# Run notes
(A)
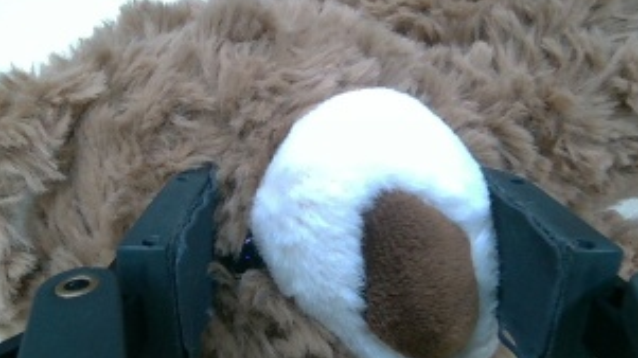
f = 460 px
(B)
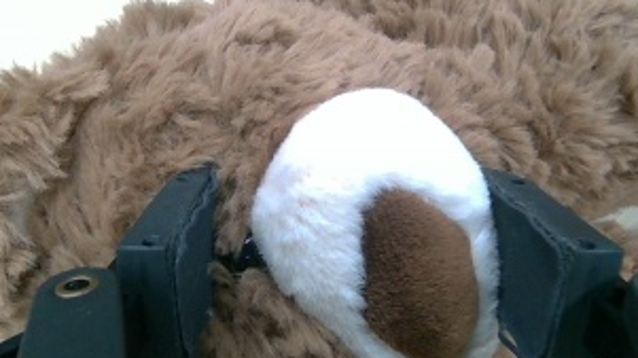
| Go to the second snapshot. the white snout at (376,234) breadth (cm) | 5 |
